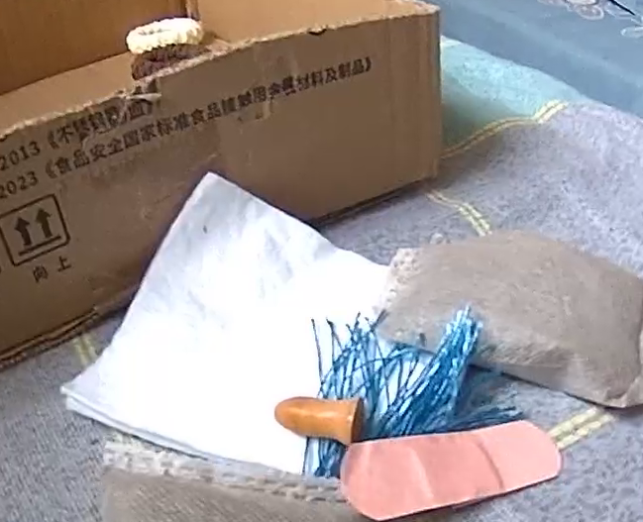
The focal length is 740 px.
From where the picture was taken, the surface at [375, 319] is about 229 millimetres away.
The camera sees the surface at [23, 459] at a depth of 198 millimetres.
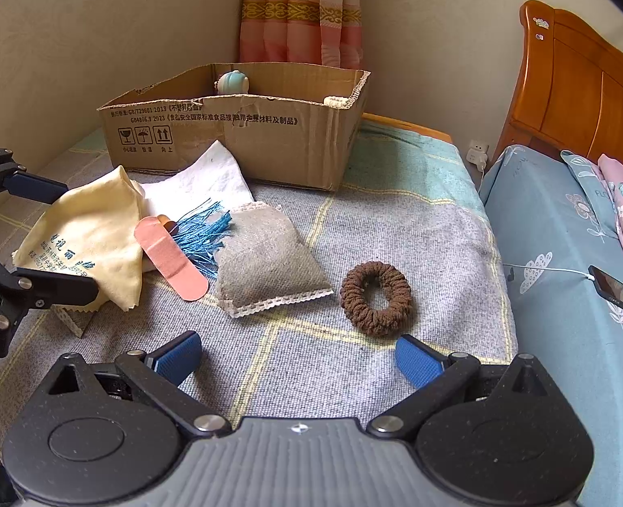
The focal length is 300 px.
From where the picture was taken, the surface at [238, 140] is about 231 millimetres away.
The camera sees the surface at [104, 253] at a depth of 154 millimetres.
